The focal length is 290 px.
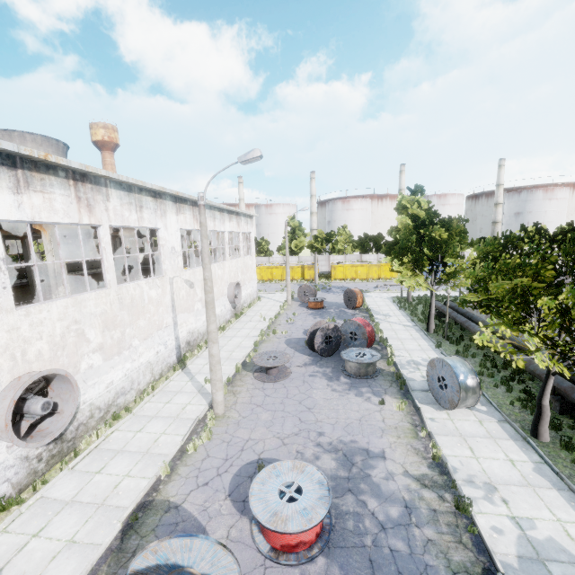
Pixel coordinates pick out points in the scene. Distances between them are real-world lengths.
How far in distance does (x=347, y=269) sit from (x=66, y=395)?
41.4 m

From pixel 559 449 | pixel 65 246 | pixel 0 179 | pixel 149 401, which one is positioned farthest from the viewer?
pixel 65 246

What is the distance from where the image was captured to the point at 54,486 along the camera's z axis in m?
8.71

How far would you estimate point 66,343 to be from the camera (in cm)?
1007

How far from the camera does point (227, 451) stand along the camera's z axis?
32.7ft

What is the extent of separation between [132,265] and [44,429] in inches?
1231

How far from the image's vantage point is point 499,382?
13469mm

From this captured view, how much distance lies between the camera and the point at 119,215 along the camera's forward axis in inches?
496

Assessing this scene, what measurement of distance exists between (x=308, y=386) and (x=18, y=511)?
10.5 meters

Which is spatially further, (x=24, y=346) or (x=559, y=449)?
(x=559, y=449)

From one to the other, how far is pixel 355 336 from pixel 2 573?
15.9m

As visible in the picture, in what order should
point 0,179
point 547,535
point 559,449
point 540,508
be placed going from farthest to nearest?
point 559,449 → point 0,179 → point 540,508 → point 547,535

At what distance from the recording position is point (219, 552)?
17.0 feet

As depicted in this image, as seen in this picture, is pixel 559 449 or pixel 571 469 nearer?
pixel 571 469

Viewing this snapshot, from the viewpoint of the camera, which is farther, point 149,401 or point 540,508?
point 149,401

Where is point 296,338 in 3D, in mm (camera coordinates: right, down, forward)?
(687, 3697, 20938)

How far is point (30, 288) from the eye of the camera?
944 inches

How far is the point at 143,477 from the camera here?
8984 millimetres

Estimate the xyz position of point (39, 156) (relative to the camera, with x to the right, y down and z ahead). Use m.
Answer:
(-7.55, -3.99, 8.77)

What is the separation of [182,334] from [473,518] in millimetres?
15649

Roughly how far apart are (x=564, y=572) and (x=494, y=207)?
90.4m

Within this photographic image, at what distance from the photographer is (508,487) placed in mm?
8164

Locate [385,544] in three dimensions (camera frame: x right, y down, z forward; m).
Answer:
(2.32, 6.06, 6.77)
